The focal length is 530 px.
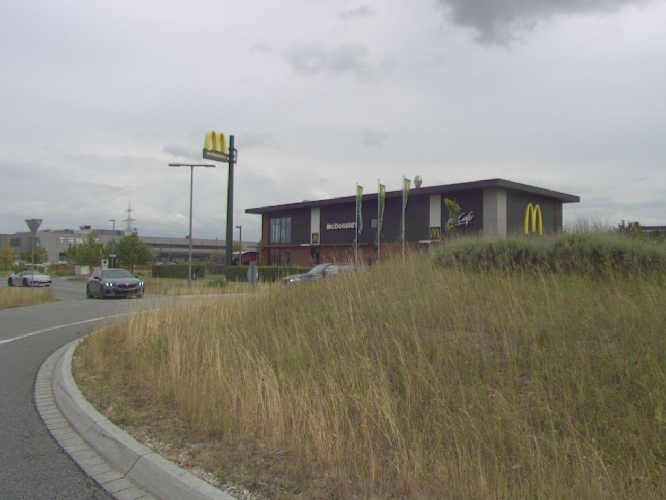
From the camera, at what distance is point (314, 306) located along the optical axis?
354 inches

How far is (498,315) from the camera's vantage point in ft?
22.9

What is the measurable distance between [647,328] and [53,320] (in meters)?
13.4

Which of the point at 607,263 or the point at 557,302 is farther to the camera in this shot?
the point at 607,263

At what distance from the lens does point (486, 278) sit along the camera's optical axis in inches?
367

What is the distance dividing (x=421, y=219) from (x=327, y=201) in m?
12.9

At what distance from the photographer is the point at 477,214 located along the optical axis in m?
50.0

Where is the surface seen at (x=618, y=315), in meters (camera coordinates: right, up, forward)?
(3.34, -0.74, 6.19)

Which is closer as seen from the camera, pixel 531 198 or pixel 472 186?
pixel 472 186

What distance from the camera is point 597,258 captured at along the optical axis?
30.0 ft

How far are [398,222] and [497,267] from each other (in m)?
47.0

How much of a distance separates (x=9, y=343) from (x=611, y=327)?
31.3ft

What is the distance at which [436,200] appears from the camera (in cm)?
5341

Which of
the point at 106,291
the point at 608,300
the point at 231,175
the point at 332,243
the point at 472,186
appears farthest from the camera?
the point at 231,175

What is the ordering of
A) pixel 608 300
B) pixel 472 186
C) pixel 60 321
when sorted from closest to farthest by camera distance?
pixel 608 300
pixel 60 321
pixel 472 186

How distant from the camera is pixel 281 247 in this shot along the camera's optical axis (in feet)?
230

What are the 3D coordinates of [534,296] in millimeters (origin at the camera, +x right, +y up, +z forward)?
(2693, -599, 7058)

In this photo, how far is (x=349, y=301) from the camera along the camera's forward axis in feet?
28.4

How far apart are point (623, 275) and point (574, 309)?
247 cm

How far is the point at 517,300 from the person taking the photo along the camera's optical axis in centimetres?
760

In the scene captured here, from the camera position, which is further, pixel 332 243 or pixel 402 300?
pixel 332 243

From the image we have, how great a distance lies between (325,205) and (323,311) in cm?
5546

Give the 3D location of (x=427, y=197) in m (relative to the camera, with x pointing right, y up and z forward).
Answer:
(9.76, 5.28, 54.21)
